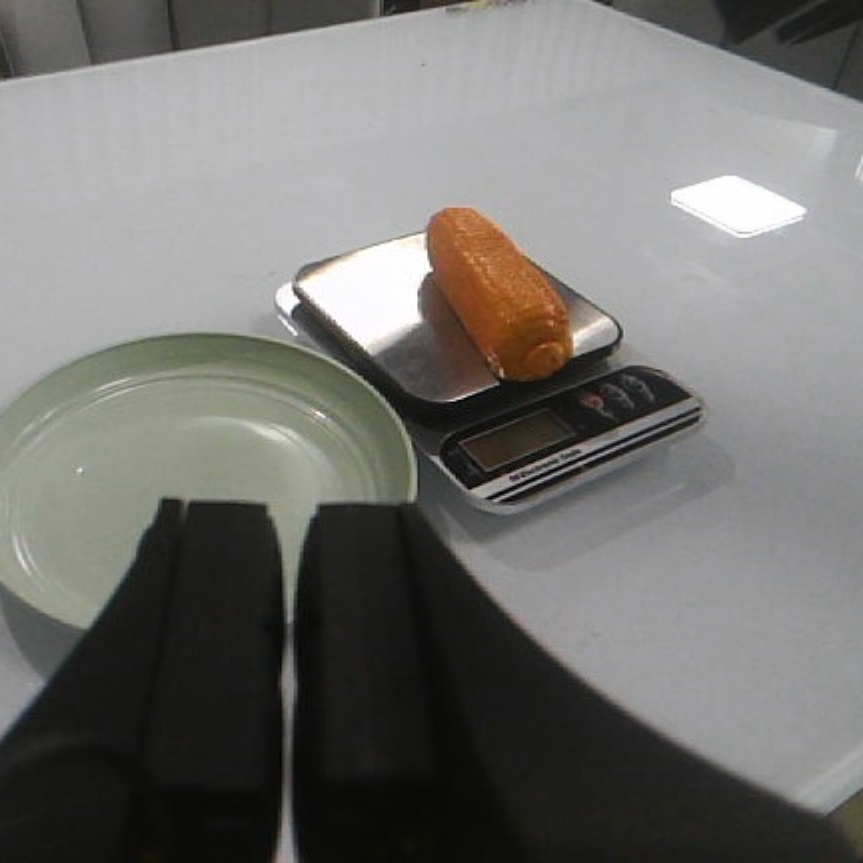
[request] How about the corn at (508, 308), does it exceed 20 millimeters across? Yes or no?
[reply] Yes
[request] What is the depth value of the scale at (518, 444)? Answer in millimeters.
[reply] 459
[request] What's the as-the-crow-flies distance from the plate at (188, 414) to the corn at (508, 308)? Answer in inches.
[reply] 6.6
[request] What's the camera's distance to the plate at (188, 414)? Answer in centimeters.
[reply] 49.5
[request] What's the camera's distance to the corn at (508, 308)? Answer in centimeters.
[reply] 45.8
